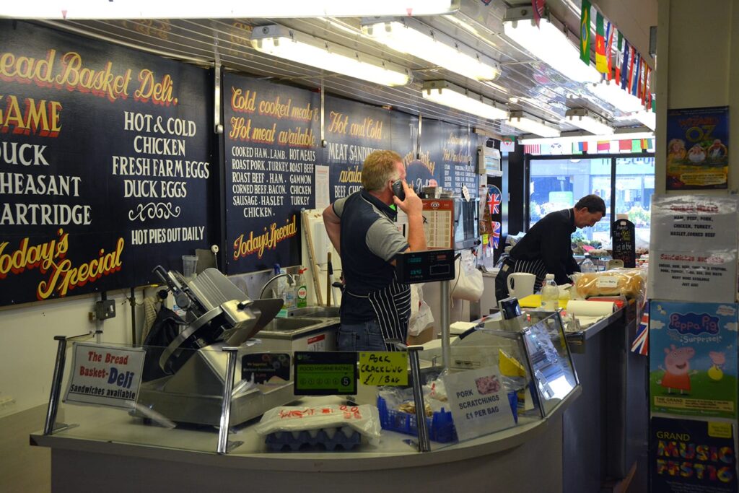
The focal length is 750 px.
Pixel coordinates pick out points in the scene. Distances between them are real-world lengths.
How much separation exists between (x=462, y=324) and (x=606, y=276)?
5.71 ft

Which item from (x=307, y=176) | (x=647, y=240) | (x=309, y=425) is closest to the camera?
(x=309, y=425)

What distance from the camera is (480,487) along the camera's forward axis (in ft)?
8.54

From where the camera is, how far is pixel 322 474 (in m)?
2.43

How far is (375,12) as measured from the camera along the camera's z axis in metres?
2.79

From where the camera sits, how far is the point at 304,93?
6.57m

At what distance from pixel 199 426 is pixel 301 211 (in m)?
4.09

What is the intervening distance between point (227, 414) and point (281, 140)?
4076 millimetres

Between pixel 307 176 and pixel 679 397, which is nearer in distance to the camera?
pixel 679 397

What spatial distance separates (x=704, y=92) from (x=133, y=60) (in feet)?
11.1

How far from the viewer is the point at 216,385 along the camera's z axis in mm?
2533

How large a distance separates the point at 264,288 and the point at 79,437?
2.27 m

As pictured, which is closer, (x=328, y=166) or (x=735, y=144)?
(x=735, y=144)

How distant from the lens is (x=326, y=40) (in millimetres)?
4914

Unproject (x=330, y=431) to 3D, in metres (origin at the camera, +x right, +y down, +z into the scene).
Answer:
(-0.13, 0.61, 2.46)

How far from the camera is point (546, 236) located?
6066mm

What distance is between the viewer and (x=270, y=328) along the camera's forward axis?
214 inches

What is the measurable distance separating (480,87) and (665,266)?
13.9ft

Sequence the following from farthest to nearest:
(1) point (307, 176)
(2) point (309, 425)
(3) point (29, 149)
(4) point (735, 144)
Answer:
(1) point (307, 176)
(3) point (29, 149)
(4) point (735, 144)
(2) point (309, 425)

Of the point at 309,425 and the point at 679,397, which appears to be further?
the point at 679,397

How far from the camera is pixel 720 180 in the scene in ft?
11.0

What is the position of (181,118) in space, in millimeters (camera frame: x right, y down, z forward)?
(-1321, -897, 5250)

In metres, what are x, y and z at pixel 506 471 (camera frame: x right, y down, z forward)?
(0.49, 0.81, 2.69)
